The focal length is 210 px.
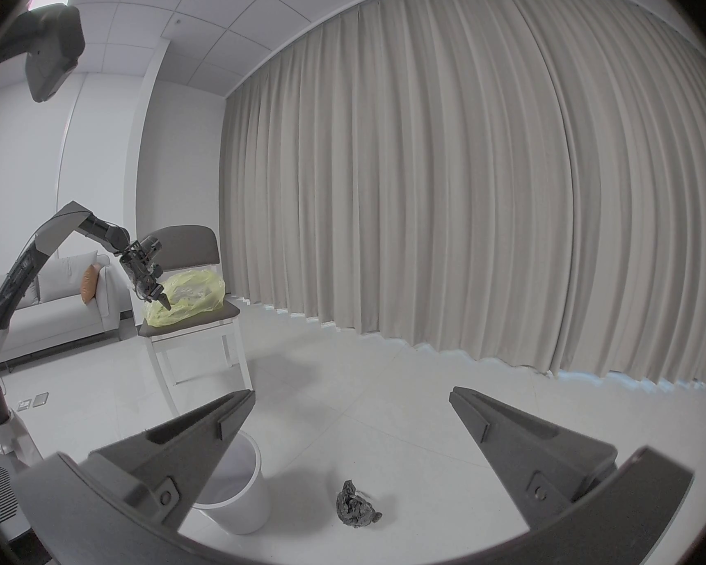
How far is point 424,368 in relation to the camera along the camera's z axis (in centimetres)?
110.1

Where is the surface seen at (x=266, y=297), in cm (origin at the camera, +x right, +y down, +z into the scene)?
(-93.6, 15.7, 221.2)

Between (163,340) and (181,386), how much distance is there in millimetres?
512

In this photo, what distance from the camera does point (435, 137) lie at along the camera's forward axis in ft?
3.47

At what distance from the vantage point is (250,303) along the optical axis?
2.44 meters

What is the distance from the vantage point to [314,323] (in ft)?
6.04

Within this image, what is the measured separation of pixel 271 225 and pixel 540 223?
6.734 ft

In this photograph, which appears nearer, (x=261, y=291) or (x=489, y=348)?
(x=489, y=348)

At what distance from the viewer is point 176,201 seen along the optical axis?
208.9cm

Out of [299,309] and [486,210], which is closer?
[486,210]

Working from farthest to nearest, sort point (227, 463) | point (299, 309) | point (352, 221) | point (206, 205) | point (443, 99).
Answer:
point (206, 205) → point (299, 309) → point (352, 221) → point (443, 99) → point (227, 463)

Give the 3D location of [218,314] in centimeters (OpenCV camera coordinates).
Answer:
(-50.3, 11.9, 70.7)

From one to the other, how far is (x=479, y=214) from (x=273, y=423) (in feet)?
4.53

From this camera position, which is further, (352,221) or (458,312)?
(352,221)

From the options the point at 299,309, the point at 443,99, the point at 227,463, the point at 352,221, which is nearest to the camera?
the point at 227,463

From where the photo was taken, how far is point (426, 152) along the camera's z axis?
1083 mm

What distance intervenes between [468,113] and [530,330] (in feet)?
4.04

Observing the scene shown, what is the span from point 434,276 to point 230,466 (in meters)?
1.28

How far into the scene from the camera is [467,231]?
1.06m

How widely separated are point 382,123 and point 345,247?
0.89 meters

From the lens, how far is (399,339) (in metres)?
1.48

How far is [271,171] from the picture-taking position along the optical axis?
6.054ft

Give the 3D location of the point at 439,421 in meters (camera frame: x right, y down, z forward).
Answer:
(0.350, 0.552, 0.719)
